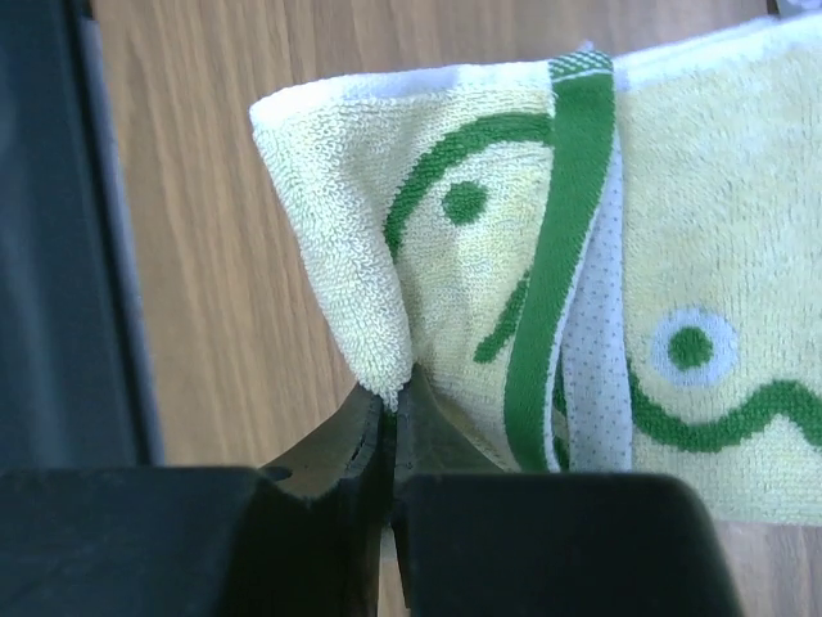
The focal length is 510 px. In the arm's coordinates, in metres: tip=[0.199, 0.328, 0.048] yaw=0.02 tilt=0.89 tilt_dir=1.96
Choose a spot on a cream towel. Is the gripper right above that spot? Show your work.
Cream towel: pixel (452, 193)
Going straight down, the gripper lands at: (422, 367)
Gap right in the picture ≈ 0.018 m
Gap up in the picture ≈ 0.052 m
Picture right, in the arm's axes = (cos(yaw), sin(yaw)) = (cos(0.02), sin(0.02)) = (1.000, 0.020)
Picture up, in the arm's axes = (-sin(yaw), cos(yaw)) = (-0.020, 1.000)
Move = gap right × picture right + gap up × picture up = 0.018 × (1.000, 0.020) + 0.052 × (-0.020, 1.000) = (0.017, 0.052) m
Target = tip + move = (0.199, 0.328) + (0.017, 0.052) = (0.216, 0.380) m
Distance to move = √(0.017² + 0.052²) = 0.055 m
Lined up (within 0.02 m)? 0.055 ≥ 0.02, so no
